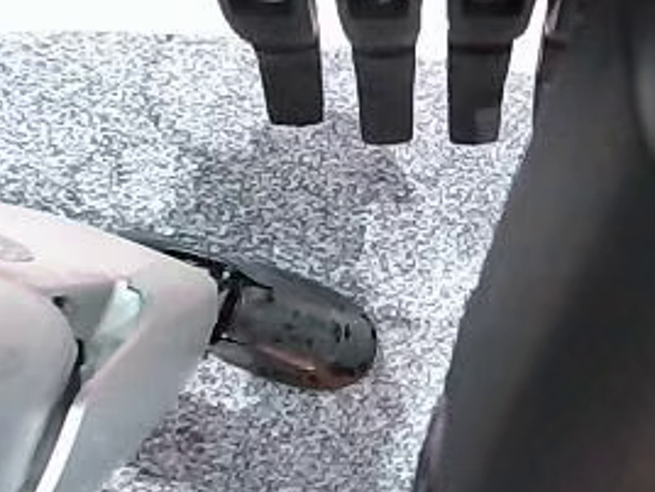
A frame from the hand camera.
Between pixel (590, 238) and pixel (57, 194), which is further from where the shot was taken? pixel (57, 194)
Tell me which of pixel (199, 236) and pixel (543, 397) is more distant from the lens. pixel (199, 236)
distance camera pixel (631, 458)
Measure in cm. 6.5 cm
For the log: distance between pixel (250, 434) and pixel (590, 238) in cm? 46.7 cm
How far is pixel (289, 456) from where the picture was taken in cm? 50.7 cm
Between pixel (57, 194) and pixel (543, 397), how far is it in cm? 46.7 cm
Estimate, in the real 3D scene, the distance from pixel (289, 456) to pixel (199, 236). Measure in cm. 15.7 cm
